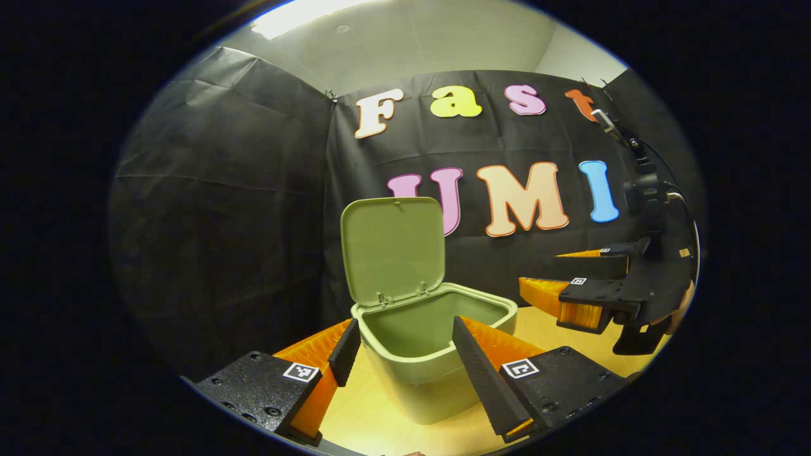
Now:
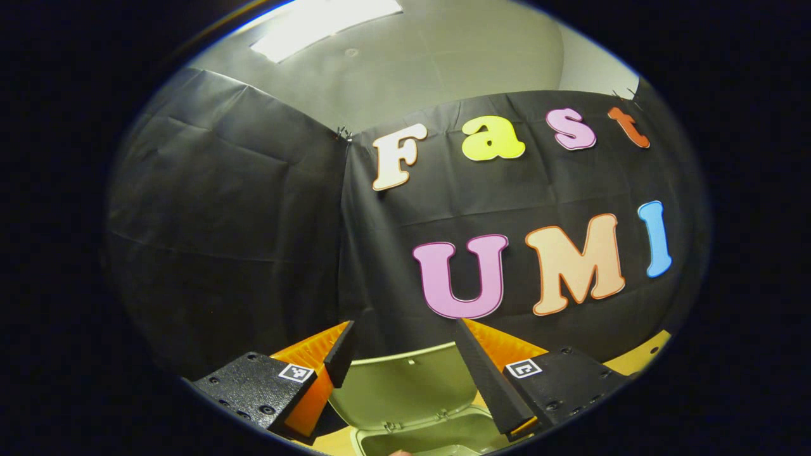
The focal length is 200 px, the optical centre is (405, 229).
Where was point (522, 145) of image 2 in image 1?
[479, 108]
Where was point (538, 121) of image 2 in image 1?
[497, 92]
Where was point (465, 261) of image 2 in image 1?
[429, 188]
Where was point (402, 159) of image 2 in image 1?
[380, 115]
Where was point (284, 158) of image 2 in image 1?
[286, 112]
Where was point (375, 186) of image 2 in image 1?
[356, 135]
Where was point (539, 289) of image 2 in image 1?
[490, 213]
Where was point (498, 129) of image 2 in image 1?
[461, 95]
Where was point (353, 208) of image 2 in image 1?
[336, 152]
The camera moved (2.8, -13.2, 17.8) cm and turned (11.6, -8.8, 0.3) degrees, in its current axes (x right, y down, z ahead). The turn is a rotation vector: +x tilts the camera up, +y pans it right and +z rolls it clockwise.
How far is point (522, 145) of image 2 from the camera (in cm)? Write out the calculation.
In image 1: (479, 108)
Lens distortion: too large to triangulate
Depth ≈ 55.5 cm
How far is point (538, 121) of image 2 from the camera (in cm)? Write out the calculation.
In image 1: (497, 92)
Lens distortion: too large to triangulate
Depth ≈ 52.7 cm
